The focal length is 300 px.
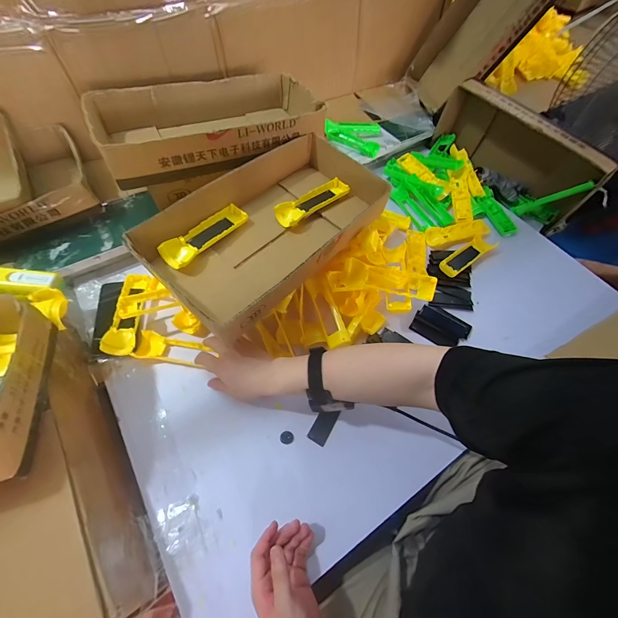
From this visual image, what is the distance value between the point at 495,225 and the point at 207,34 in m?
0.80

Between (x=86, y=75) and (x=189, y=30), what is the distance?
23.3 cm

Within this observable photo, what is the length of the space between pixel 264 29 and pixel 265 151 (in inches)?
14.84

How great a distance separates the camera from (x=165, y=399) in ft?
1.63

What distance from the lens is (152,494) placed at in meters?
0.43

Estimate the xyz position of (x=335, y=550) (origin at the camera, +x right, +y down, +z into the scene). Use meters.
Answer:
(0.037, 0.336, 0.412)

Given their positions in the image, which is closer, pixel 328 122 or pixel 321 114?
pixel 321 114

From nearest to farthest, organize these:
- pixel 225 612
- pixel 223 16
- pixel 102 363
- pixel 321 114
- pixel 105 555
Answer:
pixel 105 555
pixel 225 612
pixel 102 363
pixel 321 114
pixel 223 16

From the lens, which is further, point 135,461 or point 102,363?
point 102,363

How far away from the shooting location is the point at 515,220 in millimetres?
749

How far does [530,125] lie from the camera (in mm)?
664

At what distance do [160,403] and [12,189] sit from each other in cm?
45.7

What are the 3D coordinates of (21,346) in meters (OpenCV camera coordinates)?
(-0.345, 0.045, 0.356)

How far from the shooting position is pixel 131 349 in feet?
1.72

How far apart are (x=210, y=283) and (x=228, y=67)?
591 millimetres

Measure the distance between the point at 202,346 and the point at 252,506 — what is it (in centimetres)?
26.7

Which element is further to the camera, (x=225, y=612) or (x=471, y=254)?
(x=471, y=254)

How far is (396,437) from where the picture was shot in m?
0.47

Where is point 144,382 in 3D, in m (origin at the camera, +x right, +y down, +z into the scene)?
(-0.284, 0.127, 0.512)

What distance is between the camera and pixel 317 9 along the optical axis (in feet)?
2.44

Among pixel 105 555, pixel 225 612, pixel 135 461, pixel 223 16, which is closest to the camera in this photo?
pixel 105 555

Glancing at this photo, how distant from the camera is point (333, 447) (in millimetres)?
478

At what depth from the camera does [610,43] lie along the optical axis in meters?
0.55
